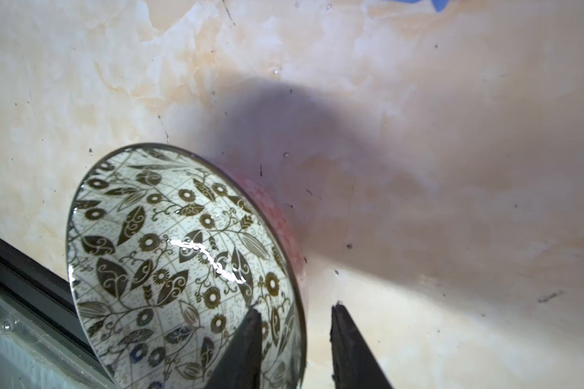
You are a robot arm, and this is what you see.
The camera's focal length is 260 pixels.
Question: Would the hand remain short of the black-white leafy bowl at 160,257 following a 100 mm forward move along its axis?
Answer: no

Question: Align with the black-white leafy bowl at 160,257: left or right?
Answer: left

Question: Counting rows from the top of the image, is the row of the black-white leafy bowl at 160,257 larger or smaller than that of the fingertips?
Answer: smaller

